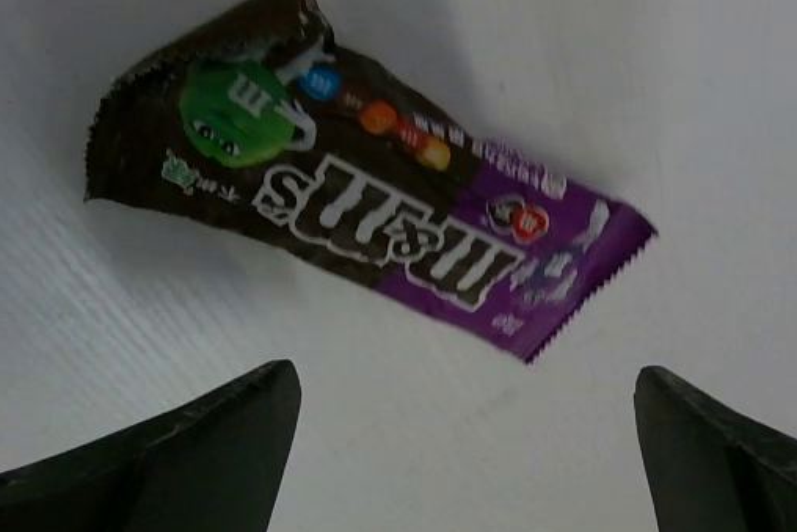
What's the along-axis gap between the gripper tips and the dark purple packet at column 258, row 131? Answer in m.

About 0.022m.

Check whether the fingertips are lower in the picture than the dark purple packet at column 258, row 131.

Yes.

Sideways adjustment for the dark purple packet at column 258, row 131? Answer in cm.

I'd say 4.0cm to the left.

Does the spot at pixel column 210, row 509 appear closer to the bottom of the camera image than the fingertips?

Yes.

